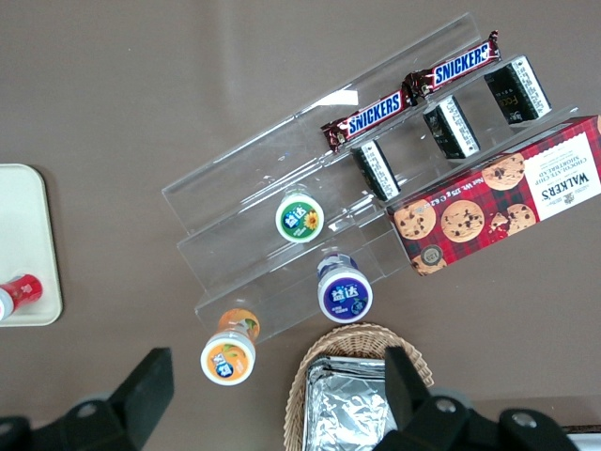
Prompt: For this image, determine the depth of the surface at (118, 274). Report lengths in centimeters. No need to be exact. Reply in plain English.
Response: It's about 59cm away.

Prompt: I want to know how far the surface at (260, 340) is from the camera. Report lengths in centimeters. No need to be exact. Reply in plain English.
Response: About 51cm from the camera.

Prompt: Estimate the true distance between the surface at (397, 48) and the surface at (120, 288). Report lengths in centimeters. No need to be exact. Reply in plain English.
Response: 55cm or so.

